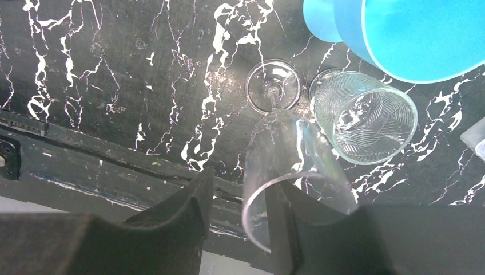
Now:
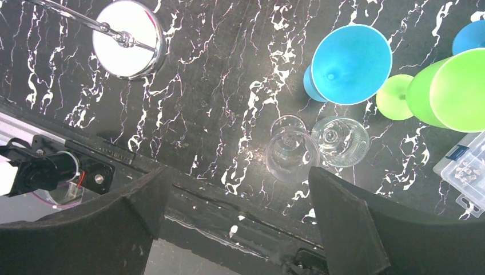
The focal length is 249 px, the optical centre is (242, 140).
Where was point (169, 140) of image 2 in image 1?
[93, 102]
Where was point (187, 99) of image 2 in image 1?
[111, 35]
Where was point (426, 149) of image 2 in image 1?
[459, 111]
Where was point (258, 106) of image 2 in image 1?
[230, 48]
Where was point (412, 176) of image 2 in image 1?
[432, 145]
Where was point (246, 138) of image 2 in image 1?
[213, 98]
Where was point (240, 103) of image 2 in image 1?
[200, 43]
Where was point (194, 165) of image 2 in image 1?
[139, 137]
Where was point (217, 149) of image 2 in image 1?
[171, 115]
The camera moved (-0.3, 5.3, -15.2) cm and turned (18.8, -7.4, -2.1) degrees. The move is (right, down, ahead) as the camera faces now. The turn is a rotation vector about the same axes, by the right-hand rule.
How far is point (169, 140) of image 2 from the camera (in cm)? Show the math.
Same point in image 1: (93, 102)
Lens distortion: small
With the camera's turn undone = (93, 102) rotated by (-18.8, 7.4, 2.1) degrees = (134, 180)
Shift in y = 180 - 140 = 40 px
Pixels from centre = 180 - 140 = 40 px
Depth = (focal length × move down - pixels from centre × move ahead) / shift = (249 × 5.3 - 40 × (-15.2)) / 40 = (1319.7 - (-608)) / 40 = 1927.7 / 40 = 48.2 cm
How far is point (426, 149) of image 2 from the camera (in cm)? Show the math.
Same point in image 1: (459, 111)
Lens distortion: small
With the camera's turn undone = (459, 111) rotated by (-18.8, 7.4, 2.1) degrees = (529, 206)
Shift in x = 529 - 426 = 103 px
Pixels from centre = 529 - 242 = 287 px
Depth = (focal length × move right - pixels from centre × move ahead) / shift = (249 × (-0.3) - 287 × (-15.2)) / 103 = (-74.7 - (-4362.4)) / 103 = 4287.7 / 103 = 41.6 cm
